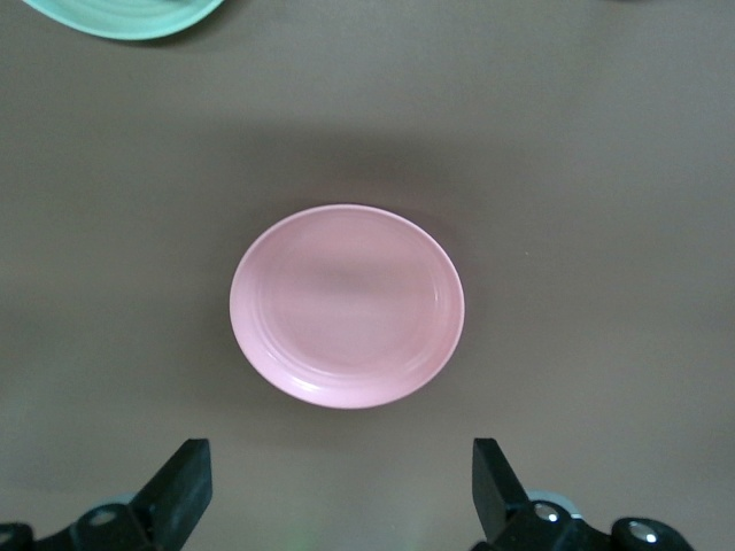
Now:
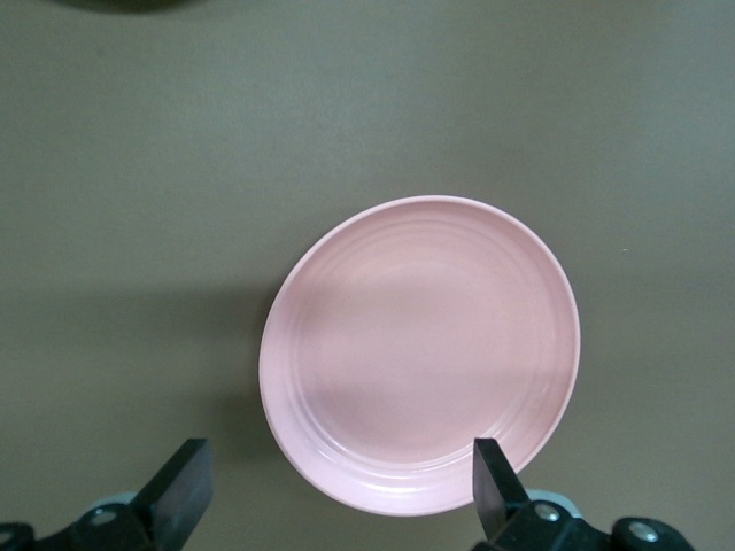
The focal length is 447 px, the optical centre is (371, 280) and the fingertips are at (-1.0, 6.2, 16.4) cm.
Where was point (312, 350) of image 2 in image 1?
[271, 291]
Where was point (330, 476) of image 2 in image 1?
[277, 373]
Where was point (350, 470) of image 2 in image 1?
[293, 371]
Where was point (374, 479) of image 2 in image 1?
[310, 380]
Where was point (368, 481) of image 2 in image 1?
[305, 380]
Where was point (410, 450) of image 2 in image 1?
[337, 365]
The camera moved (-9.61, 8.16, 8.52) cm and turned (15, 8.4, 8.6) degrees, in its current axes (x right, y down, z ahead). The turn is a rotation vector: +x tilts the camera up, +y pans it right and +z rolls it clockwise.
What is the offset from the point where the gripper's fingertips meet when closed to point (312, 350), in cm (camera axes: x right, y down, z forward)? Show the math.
In image 1: (271, 291)
Lens distortion: small
Corrected for the turn = (271, 291) rotated by (-15, -8.4, -8.6) degrees = (205, 437)
Shift in x = 205 - 312 = -107 px
Pixels from centre = 205 - 371 = -166 px
Depth = (focal length * move right - pixels from centre * move ahead) / shift = (447 * (-9.61) - (-166) * 8.52) / (-107) = (-4295.67 - (-1414.32)) / (-107) = -2881.35 / (-107) = 26.9 cm
Right of the camera = (x - centre x) * depth / focal length = (312 - 371) * 26.9 / 447 = -3.6 cm
Down from the camera = (y - centre y) * depth / focal length = (350 - 280) * 26.9 / 447 = 4.2 cm
Offset = (right, down, depth) - fingertips = (-3.6, 4.2, 26.9) - (-1.0, 6.2, 16.4) = (-2.6, -2.0, 10.5) cm
If I closed now, would that point be between the fingertips? no
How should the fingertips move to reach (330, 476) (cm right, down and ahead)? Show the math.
In image 1: (277, 373)
Lens distortion: small
Corrected for the turn = (277, 373) rotated by (-15, -8.4, -8.6) degrees = (219, 534)
Shift in x = 219 - 330 = -111 px
Pixels from centre = 219 - 371 = -152 px
Depth = (focal length * move right - pixels from centre * move ahead) / shift = (447 * (-9.61) - (-152) * 8.52) / (-111) = (-4295.67 - (-1295.04)) / (-111) = -3000.63 / (-111) = 27.0 cm
Right of the camera: about -2.5 cm
Down from the camera: about 12.0 cm
Offset = (right, down, depth) - fingertips = (-2.5, 12.0, 27.0) - (-1.0, 6.2, 16.4) = (-1.5, 5.8, 10.6) cm
If I closed now, would that point be between the fingertips? no
